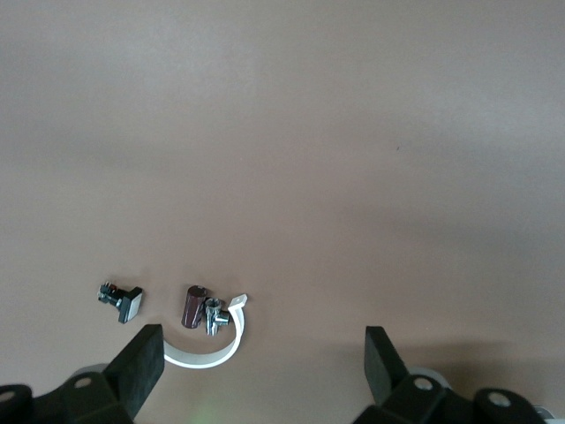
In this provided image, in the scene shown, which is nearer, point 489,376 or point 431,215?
point 431,215

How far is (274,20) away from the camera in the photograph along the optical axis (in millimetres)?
402

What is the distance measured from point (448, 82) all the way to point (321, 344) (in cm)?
42.2

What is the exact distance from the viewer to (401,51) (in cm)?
40.5

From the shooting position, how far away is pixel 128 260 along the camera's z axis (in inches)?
20.62

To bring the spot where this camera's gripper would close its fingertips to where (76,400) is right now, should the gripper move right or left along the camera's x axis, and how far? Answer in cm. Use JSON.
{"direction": "left", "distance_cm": 4.9}

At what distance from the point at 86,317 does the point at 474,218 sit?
0.622m

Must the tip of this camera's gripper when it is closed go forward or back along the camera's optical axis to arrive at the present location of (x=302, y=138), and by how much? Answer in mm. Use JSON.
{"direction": "forward", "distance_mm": 282}

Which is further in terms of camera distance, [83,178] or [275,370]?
[275,370]

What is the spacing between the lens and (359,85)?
0.420m

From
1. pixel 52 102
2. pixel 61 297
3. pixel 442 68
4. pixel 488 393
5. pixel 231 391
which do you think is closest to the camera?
pixel 488 393

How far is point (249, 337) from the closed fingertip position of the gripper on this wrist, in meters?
0.420

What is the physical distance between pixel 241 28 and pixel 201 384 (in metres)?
0.563

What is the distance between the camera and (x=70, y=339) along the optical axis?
22.95 inches

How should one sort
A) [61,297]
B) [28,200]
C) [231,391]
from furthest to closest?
[231,391], [61,297], [28,200]

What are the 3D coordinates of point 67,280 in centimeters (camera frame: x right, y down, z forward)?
(-34.8, 10.3, 54.3)

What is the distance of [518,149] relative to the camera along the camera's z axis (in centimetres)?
43.5

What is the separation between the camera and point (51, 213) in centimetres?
50.4

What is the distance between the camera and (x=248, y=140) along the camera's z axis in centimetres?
45.2

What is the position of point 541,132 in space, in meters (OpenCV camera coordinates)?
(0.322, -0.105, 0.426)

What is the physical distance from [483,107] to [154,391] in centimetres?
68.7

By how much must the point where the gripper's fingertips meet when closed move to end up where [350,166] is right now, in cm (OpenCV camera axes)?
(9.7, -12.8, 29.1)

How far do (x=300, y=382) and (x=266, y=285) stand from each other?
19.7 cm

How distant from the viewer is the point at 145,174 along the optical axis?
1.560 ft

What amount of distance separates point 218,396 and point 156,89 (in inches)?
20.22

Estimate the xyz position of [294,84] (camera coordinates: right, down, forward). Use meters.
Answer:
(0.011, -0.163, 0.425)

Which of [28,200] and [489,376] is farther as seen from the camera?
[489,376]
